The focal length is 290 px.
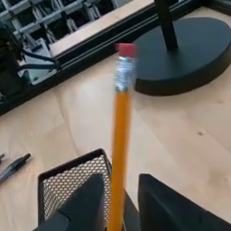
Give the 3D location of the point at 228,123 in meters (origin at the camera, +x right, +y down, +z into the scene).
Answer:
(0.119, 0.009, 0.320)

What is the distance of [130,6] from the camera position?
654 mm

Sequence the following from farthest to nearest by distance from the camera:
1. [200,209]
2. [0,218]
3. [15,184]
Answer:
[15,184], [0,218], [200,209]

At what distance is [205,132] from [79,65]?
0.274 meters

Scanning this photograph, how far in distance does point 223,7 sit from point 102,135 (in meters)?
0.295

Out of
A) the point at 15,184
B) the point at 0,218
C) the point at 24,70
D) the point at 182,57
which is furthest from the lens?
the point at 24,70

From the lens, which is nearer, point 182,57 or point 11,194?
point 11,194

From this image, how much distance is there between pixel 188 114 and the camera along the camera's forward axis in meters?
0.350

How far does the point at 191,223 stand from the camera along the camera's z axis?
6.7 cm

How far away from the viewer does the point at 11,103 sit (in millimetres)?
505

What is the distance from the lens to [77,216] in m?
0.068

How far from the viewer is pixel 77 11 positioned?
2027 mm

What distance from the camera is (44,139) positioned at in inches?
16.16

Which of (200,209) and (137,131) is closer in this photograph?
(200,209)

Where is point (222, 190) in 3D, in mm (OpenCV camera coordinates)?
(94, 67, 263)

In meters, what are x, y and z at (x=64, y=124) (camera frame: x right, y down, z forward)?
(-0.075, 0.014, 0.420)

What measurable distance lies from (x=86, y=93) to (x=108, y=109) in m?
0.069

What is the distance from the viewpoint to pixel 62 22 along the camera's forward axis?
2.029 m

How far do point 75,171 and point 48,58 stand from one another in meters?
0.362

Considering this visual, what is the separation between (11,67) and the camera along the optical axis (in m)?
0.483

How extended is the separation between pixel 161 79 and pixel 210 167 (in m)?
0.136

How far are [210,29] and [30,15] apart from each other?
5.791ft

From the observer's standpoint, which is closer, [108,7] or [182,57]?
[182,57]
